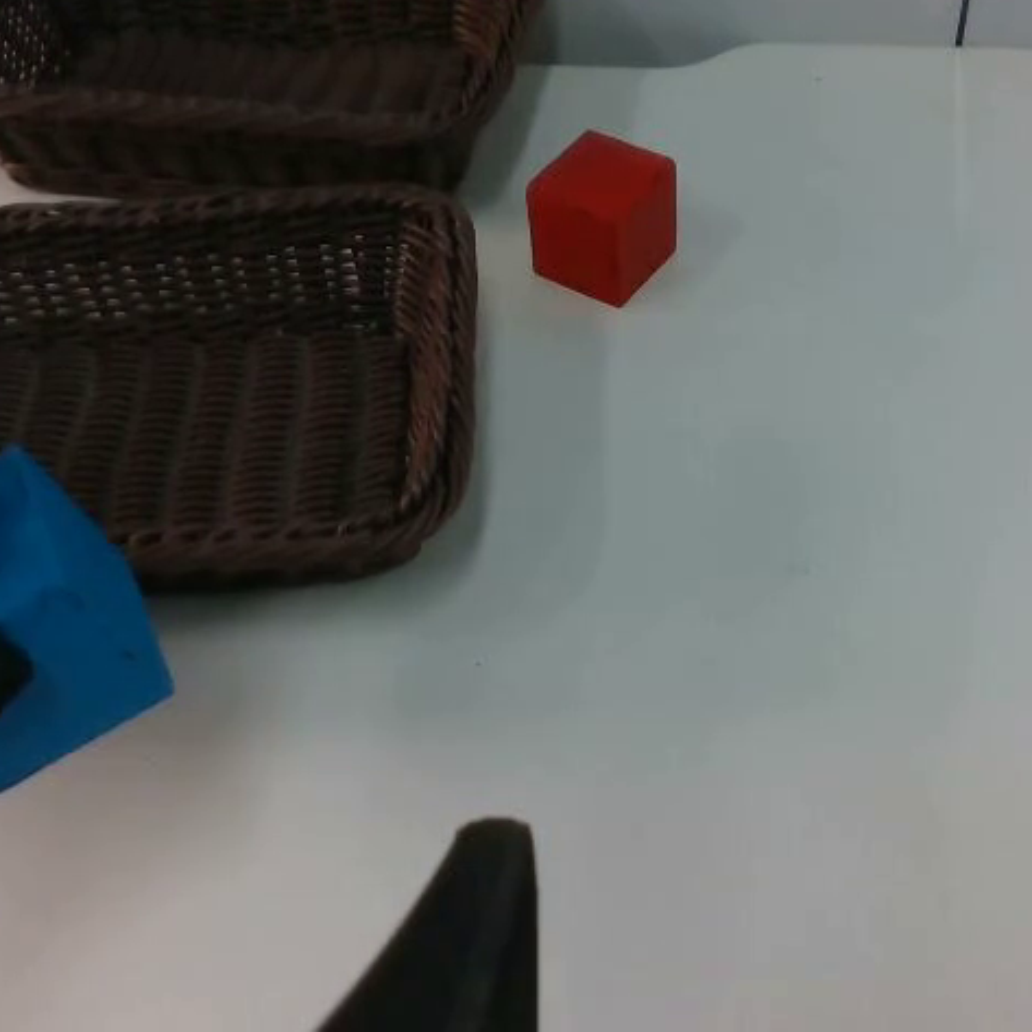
Question: teleop here, will the red cube located at [601, 214] fit between the pads at 2 inches open?
Answer: No.

Question: What is the distance between the camera and the red cube located at [601, 214]?
Answer: 22.0 inches.

Question: How far is the blue cube located at [29, 607] from me, looking through this camera?
Answer: 11.1 inches.

